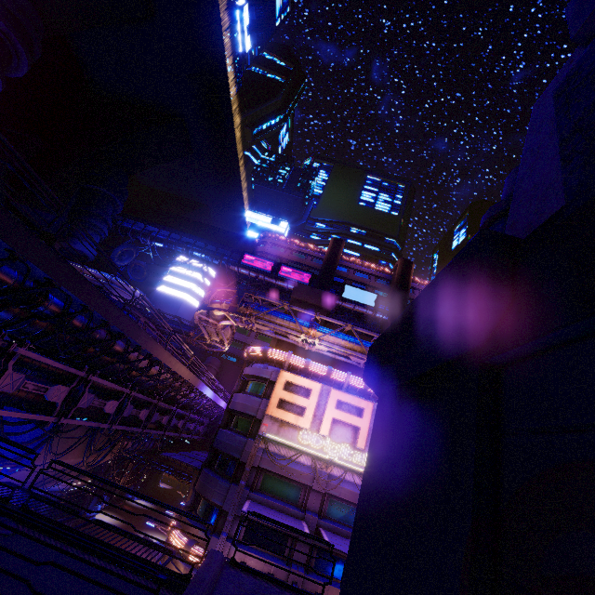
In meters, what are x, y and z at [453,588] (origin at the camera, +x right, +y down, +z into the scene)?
(1.09, 2.04, 2.08)

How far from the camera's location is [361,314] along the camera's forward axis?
61969mm

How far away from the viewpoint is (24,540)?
6.89 metres

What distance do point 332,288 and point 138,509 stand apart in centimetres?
5181

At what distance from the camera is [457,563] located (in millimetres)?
2111

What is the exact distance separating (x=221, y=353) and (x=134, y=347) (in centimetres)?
4063

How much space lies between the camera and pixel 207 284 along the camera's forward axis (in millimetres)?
62656

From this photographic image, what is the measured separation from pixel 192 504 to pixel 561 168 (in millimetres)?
28080

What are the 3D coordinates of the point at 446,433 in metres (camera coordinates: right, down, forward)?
(1.40, 1.28, 2.79)

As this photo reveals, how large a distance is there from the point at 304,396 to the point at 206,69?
207ft

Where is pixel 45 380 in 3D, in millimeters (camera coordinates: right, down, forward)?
(-11693, 3854, 13781)

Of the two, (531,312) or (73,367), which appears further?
(73,367)

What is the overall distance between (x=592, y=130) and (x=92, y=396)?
67.4 ft

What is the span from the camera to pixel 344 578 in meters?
4.14

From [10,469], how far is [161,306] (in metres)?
49.3

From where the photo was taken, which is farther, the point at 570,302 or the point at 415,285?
the point at 415,285

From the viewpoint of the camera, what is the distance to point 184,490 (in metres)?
72.2

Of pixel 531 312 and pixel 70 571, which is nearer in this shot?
pixel 531 312

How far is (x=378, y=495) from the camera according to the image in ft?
12.8

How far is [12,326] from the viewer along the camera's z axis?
35.3 feet

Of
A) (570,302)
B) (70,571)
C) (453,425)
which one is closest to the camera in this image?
(570,302)

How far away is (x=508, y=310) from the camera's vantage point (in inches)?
98.2

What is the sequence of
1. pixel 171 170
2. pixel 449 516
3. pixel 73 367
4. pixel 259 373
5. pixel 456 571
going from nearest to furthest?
1. pixel 456 571
2. pixel 449 516
3. pixel 73 367
4. pixel 259 373
5. pixel 171 170
